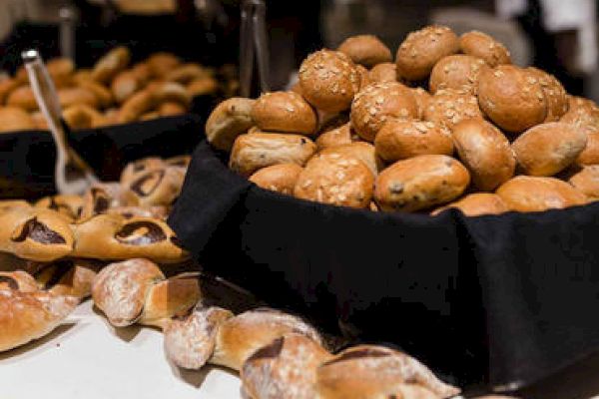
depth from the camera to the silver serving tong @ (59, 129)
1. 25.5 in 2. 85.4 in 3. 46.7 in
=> 3
